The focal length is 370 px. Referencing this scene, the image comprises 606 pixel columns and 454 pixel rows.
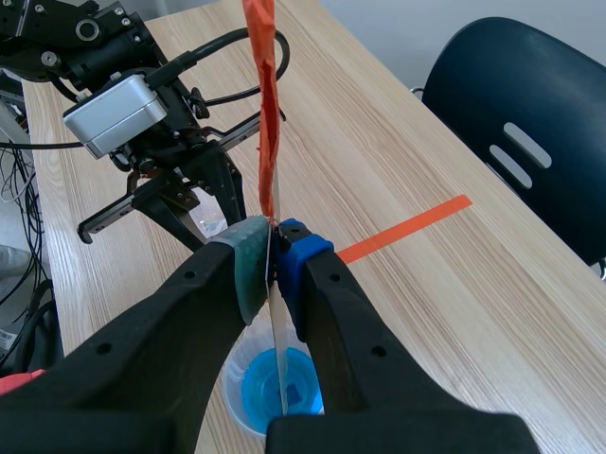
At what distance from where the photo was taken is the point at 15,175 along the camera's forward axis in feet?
4.237

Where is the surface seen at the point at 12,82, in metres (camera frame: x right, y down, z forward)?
(-0.875, -0.421, 1.080)

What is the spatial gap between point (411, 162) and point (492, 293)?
21.8cm

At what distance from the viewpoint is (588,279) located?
1.470 feet

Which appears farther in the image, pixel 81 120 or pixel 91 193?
pixel 91 193

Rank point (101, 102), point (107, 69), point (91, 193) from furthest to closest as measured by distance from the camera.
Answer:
point (91, 193) > point (107, 69) > point (101, 102)

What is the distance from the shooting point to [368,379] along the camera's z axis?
0.197 feet

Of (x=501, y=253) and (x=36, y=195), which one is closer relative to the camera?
(x=501, y=253)

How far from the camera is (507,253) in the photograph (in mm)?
469

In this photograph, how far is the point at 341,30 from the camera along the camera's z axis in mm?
732

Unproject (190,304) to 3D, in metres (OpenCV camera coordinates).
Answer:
(-0.025, 0.017, 0.080)

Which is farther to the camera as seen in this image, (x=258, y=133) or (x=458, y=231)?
(x=258, y=133)

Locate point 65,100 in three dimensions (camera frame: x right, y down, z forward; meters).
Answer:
(-0.425, -0.217, 0.638)

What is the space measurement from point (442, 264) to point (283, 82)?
413 mm

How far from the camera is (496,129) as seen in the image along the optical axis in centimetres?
66.9

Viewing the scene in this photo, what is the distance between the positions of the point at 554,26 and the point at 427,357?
32.68 inches

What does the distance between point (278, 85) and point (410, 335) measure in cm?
46.7

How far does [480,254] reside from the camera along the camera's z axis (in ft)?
1.538

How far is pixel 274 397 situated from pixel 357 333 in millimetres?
322

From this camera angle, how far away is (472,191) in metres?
0.520

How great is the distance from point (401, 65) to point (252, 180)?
0.766 metres

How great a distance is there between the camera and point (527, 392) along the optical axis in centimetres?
38.4

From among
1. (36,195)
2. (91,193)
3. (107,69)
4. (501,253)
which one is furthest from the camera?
(36,195)
